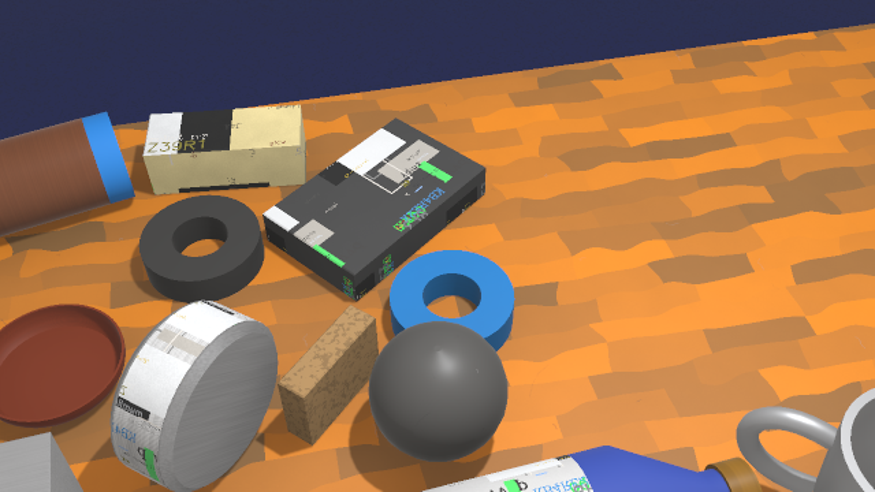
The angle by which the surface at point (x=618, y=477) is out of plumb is 81 degrees.
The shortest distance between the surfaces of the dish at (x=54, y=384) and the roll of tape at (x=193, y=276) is 3.4 cm.
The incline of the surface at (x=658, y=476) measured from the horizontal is 31 degrees.
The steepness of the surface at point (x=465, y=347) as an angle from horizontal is 24 degrees.
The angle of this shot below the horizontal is 47 degrees.
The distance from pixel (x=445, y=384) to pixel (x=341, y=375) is 6.8 cm.
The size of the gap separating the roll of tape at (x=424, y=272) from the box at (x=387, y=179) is 1.4 cm.
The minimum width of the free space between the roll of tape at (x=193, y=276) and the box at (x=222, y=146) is 2.3 cm.
